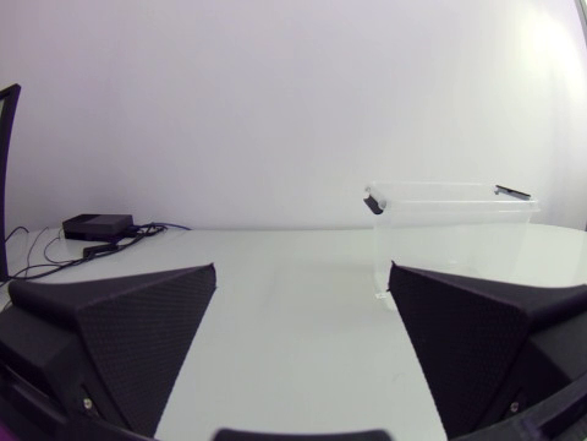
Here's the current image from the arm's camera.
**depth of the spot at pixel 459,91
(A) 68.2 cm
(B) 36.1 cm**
A

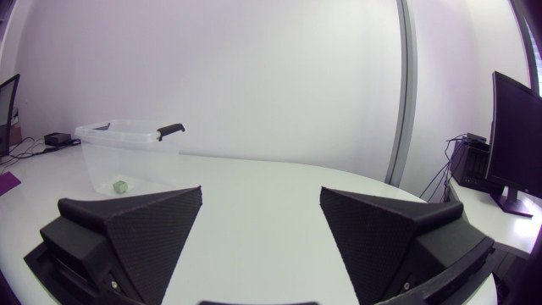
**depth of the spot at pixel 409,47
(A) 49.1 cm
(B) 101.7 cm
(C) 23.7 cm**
A

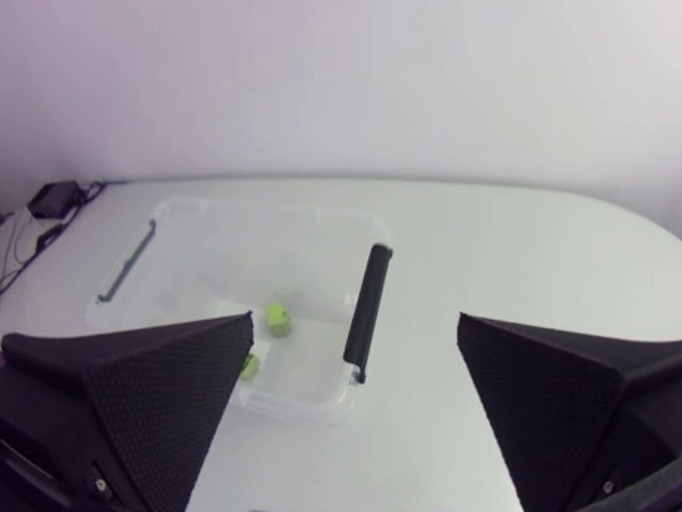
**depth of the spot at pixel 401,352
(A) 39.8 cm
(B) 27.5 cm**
A

